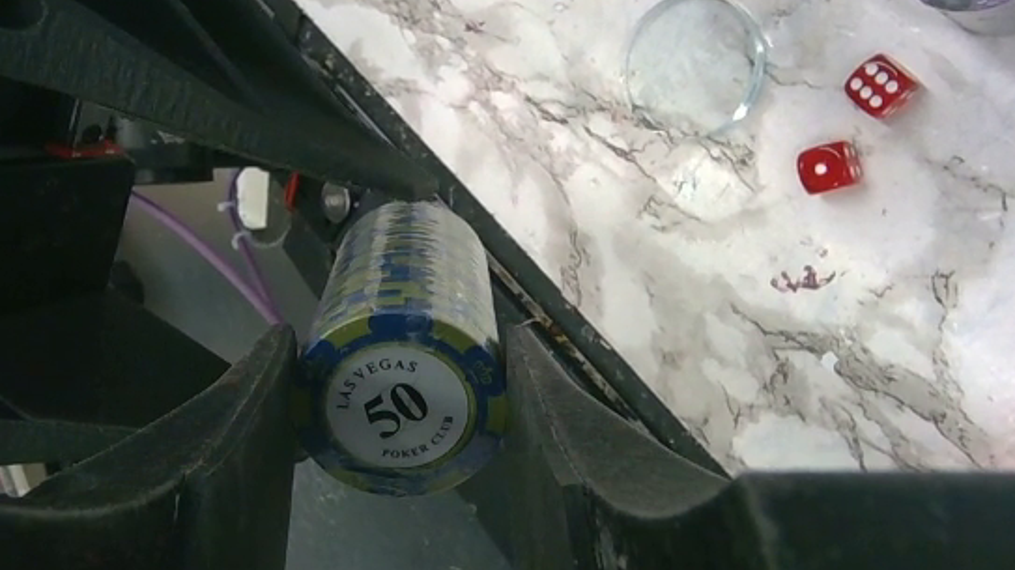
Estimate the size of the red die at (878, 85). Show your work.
True size ≈ 2.0 cm
Endpoints: (859, 68), (902, 106)
Apparent size = √((902 − 859)² + (106 − 68)²) = 57 px
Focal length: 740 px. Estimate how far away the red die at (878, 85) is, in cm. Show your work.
Depth = focal length × true size ÷ apparent size = 740 × 2.0 ÷ 57 = 26.0 cm
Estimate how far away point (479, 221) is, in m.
0.429
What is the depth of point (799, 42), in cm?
29.3
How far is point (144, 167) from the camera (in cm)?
43.6
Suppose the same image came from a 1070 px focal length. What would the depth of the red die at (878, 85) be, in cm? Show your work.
Depth = focal length × true size ÷ apparent size = 1070 × 2.0 ÷ 57 = 37.5 cm
